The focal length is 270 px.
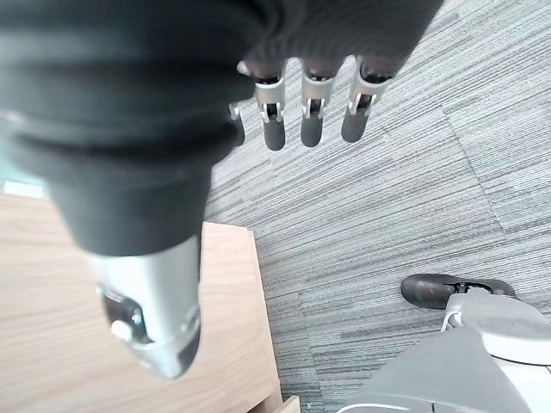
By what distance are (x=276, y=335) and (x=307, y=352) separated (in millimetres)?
80

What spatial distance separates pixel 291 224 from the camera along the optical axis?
69.1 centimetres

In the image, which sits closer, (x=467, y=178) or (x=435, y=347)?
(x=435, y=347)

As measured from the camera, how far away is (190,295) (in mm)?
84

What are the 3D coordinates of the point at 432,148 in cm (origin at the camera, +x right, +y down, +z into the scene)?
(34.1, -14.3, 55.1)

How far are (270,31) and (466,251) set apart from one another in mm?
568

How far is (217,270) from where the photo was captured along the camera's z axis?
57.9cm

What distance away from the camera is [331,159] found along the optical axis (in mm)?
669

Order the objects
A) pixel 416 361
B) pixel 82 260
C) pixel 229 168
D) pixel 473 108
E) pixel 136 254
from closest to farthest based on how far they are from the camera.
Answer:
pixel 136 254, pixel 416 361, pixel 82 260, pixel 473 108, pixel 229 168

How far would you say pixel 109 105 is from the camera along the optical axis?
4.8 centimetres

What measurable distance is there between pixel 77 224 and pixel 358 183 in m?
0.621

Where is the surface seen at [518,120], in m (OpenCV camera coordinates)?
(0.455, -0.177, 0.484)

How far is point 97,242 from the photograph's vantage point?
62 mm

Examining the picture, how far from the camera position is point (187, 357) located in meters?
0.097

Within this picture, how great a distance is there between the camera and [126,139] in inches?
2.02

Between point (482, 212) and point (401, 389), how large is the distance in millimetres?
498

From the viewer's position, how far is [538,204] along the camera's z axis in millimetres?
451

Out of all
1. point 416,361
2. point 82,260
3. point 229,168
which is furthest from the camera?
point 229,168

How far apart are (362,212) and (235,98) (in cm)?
58.4

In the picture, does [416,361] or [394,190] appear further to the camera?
[394,190]

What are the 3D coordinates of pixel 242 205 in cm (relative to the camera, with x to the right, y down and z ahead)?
(-5.9, -4.2, 79.5)

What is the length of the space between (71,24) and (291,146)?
2.406 ft

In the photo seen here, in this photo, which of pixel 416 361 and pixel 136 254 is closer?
pixel 136 254
